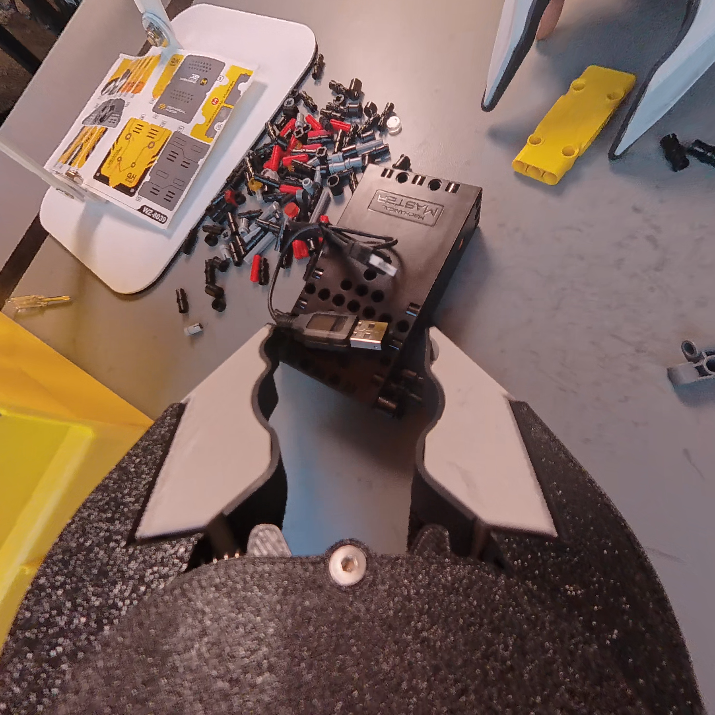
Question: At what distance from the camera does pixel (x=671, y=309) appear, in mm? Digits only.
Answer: 127

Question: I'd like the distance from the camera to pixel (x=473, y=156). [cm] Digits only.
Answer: 16.9

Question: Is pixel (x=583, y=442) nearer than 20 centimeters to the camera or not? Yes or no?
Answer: Yes.

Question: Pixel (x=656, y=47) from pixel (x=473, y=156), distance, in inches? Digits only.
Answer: 3.6

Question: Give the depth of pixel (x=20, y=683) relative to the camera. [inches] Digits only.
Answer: 1.7

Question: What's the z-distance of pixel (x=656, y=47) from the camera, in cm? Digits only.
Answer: 15.4

